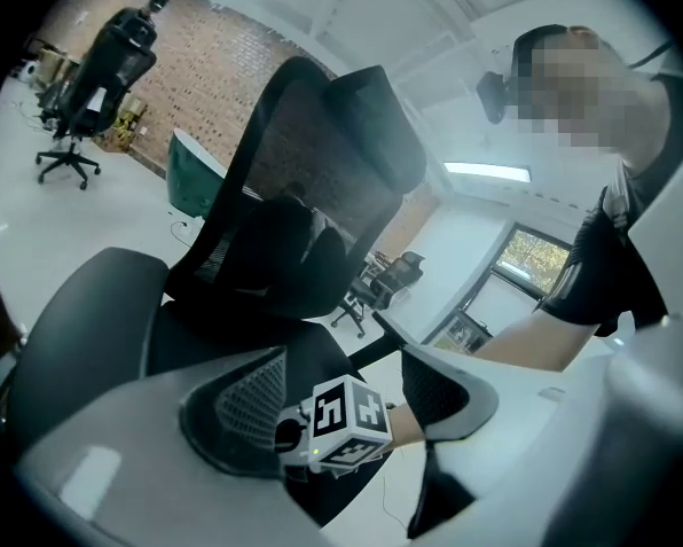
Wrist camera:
straight-line distance point <473, 282> to the black backrest @ <312, 147>:
9.3 ft
straight-line distance point <301, 137> to point <447, 337>:
9.7 ft
straight-line distance point <290, 166> to point <489, 189>:
11.2 ft
straight-line distance point <485, 305> to point <391, 130>:
9.1 ft
